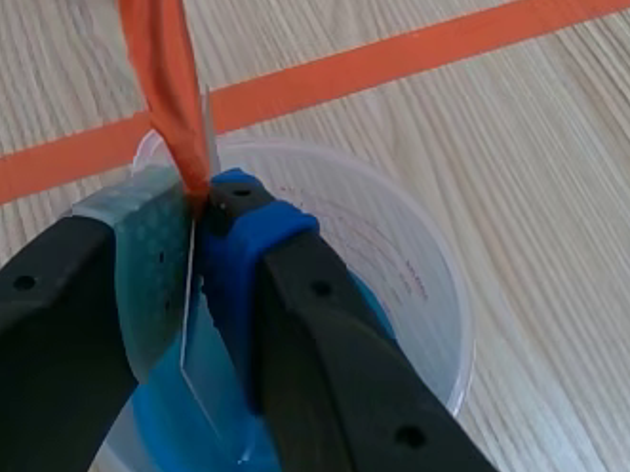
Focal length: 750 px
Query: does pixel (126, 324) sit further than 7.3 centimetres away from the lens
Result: yes
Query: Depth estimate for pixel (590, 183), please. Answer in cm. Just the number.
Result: 28.4
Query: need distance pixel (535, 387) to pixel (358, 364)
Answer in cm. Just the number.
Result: 19.3
